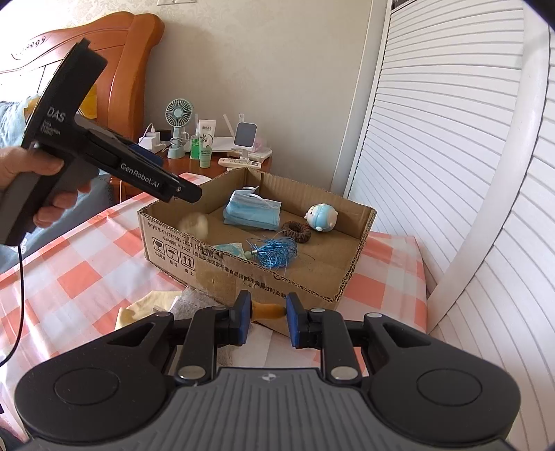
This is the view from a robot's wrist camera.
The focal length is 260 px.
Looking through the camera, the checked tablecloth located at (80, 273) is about 28.8 cm away.
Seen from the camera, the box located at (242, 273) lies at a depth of 24.3 cm.
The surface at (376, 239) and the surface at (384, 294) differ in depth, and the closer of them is the surface at (384, 294).
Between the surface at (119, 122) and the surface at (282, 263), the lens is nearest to the surface at (282, 263).
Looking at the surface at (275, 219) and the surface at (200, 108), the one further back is the surface at (200, 108).
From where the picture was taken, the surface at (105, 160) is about 15.4 cm away.
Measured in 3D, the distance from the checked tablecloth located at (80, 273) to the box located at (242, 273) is 24.1 cm.
